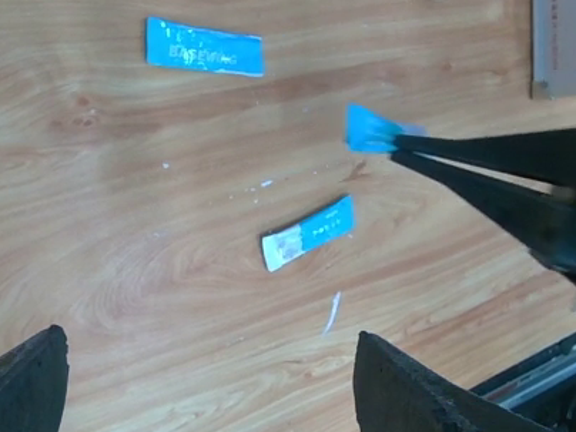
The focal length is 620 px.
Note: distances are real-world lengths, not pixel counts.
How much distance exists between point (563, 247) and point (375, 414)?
0.142 metres

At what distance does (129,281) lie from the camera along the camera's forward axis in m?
0.346

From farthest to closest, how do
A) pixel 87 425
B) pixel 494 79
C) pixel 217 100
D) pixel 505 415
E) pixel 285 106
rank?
pixel 494 79, pixel 285 106, pixel 217 100, pixel 87 425, pixel 505 415

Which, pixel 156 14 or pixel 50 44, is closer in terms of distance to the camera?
pixel 50 44

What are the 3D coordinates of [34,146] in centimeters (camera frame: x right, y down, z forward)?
(-13.2, -3.7, 31.1)

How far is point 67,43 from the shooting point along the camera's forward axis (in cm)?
31.8

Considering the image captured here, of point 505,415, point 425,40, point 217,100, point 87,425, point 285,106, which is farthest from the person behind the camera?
point 425,40

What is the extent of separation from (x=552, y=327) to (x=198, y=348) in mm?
364

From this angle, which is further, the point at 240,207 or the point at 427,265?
the point at 427,265

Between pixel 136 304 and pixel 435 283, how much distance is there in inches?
9.70

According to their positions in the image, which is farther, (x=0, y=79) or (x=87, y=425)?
(x=87, y=425)

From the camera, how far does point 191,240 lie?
1.206 feet

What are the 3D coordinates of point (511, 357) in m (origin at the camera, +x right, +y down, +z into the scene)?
(0.193, 0.125, 0.556)

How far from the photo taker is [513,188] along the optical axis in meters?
0.277

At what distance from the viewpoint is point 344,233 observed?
43.5 centimetres

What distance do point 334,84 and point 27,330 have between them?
24.8cm

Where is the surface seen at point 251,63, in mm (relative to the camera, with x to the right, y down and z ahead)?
(-23, -91, 379)

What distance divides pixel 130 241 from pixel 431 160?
6.56 inches

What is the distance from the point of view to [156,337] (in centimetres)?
35.8

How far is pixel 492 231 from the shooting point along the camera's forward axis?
1.723 ft

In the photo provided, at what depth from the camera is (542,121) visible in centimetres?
54.9

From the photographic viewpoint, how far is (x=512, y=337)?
0.555 metres

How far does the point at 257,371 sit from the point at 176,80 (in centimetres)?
19.1
